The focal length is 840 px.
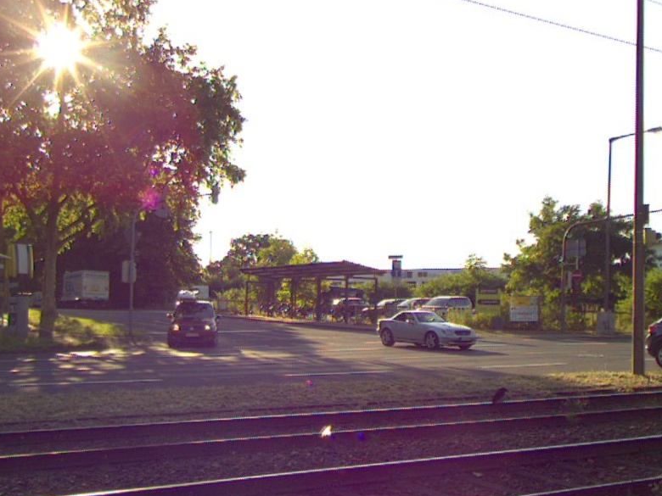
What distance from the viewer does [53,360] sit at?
19936 millimetres

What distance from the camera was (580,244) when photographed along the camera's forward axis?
47061 millimetres

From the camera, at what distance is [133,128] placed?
37028mm

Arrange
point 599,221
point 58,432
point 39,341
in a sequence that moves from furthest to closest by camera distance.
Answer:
point 599,221 > point 39,341 > point 58,432

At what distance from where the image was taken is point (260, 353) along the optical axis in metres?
23.1

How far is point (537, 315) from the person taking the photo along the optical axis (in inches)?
1830

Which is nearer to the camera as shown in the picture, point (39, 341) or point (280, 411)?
point (280, 411)

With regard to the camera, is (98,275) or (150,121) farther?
(98,275)

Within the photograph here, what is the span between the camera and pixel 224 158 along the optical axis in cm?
4704

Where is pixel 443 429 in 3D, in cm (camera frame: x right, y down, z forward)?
(134, 212, 1020)

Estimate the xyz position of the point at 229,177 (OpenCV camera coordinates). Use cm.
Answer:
(-579, -381, 4684)

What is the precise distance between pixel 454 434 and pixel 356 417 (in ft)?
5.51

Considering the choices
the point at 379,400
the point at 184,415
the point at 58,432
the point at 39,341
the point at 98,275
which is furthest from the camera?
the point at 98,275

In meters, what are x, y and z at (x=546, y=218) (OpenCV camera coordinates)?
(11.82, -1.53, 47.95)

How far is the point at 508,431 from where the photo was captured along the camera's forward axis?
396 inches

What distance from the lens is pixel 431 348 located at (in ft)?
85.7

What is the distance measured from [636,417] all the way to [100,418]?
719 cm

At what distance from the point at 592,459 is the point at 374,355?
14509 millimetres

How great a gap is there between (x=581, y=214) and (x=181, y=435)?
36.9 m

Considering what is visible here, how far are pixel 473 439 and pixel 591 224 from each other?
40523mm

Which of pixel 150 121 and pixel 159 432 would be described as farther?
pixel 150 121

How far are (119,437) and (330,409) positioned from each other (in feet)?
10.5

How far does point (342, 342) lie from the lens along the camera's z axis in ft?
93.4
